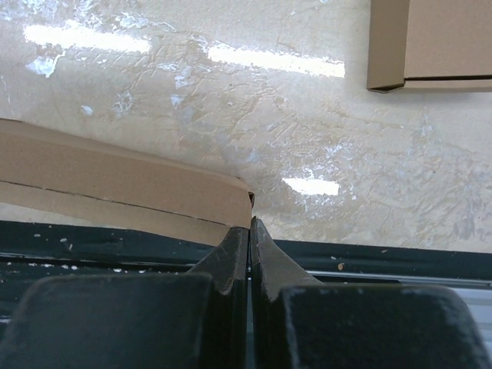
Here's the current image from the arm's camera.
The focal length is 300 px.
the box at (429,45) side-to-side offset: Right by 120 mm
axial distance tip to the box at (429,45): 121 mm
